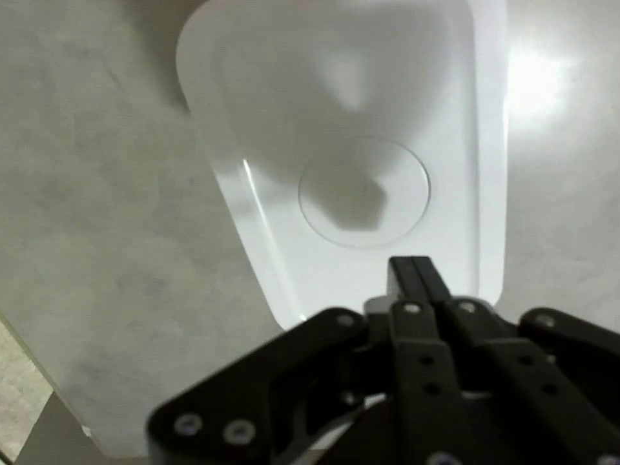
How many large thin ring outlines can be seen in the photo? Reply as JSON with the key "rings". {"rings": 1}
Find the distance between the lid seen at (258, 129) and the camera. 17 centimeters
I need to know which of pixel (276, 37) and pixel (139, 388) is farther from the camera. pixel (139, 388)
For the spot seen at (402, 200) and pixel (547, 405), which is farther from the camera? the spot seen at (402, 200)
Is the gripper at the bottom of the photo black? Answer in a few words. Yes, it is black.
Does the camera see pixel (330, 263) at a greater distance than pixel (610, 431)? yes
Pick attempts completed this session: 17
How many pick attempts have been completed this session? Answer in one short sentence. 17 pick attempts have been completed this session.
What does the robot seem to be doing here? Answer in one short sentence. It seems to be reaching over a white, tray-like plastic piece, perhaps to pick it up.
